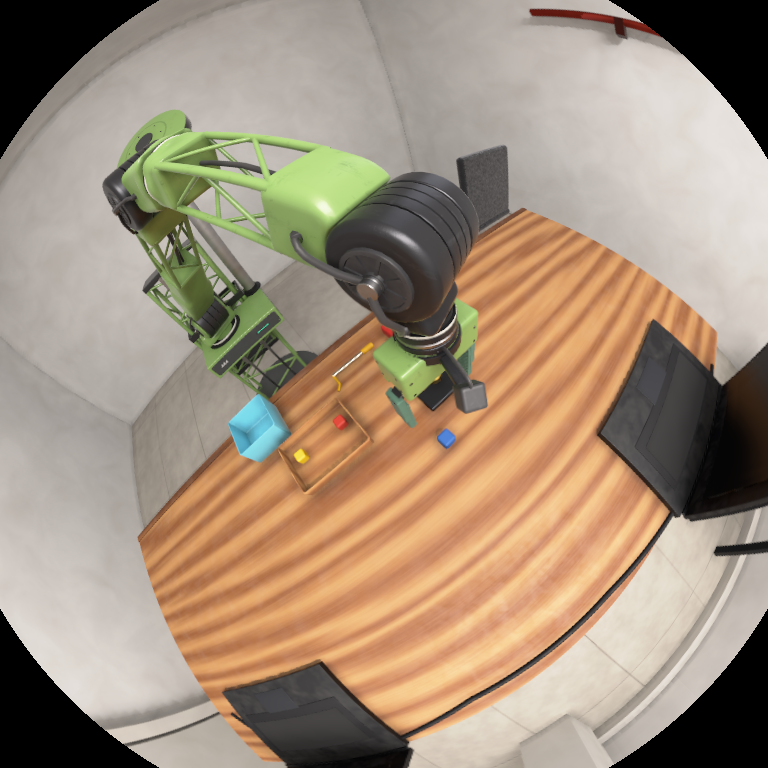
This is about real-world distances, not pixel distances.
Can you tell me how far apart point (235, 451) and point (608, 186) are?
2821 mm

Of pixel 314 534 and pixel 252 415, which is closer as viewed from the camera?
pixel 314 534

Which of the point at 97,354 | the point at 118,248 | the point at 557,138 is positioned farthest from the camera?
the point at 97,354

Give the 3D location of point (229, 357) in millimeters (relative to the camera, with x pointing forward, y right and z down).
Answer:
(897, -585, -100)

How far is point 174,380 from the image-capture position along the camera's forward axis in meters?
2.312

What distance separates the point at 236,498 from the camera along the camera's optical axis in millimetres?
678

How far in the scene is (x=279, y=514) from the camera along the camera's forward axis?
62.6cm

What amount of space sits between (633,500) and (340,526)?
0.730 metres

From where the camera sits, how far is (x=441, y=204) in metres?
0.137

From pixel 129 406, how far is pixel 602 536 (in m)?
3.892

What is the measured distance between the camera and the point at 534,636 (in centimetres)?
33.2

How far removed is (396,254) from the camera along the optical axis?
131mm

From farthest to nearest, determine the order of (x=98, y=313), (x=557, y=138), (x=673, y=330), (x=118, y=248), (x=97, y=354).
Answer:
(x=97, y=354)
(x=98, y=313)
(x=118, y=248)
(x=557, y=138)
(x=673, y=330)

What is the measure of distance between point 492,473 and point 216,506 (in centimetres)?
81.5

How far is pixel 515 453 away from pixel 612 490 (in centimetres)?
28.0

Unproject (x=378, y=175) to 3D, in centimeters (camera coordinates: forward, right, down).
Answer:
(15.1, -0.4, -14.9)

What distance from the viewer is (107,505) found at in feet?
4.216

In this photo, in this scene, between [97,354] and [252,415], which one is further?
[97,354]

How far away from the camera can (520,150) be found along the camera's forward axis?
1.489 meters

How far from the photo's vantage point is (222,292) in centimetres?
102.1

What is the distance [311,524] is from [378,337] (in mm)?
568

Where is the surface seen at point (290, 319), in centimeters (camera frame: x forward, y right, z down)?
(214.0, -79.4, -54.8)
